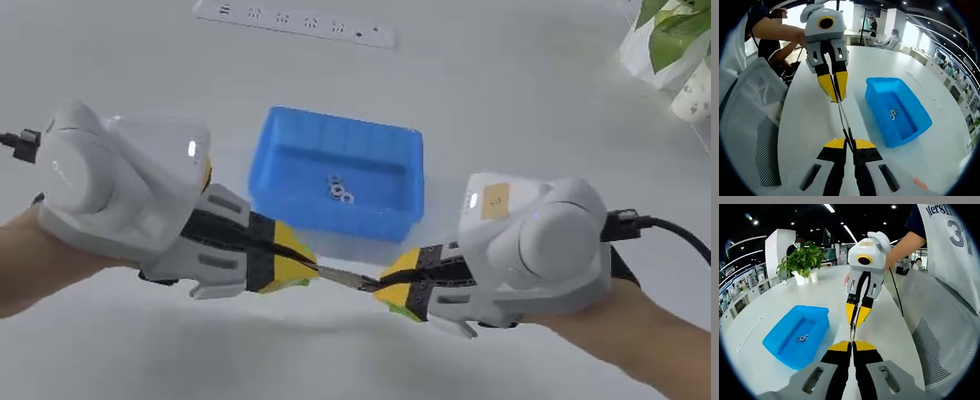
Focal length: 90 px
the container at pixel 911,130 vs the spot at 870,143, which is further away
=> container at pixel 911,130
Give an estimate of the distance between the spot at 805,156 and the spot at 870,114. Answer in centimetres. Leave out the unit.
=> 16.8
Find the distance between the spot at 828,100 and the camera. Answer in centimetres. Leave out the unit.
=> 21.6
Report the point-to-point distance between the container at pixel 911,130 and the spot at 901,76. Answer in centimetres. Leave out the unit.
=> 28.5
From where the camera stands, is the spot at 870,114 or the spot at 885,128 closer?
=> spot at 885,128
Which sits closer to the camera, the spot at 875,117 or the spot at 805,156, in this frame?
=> spot at 805,156
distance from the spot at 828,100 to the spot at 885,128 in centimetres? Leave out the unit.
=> 15.2
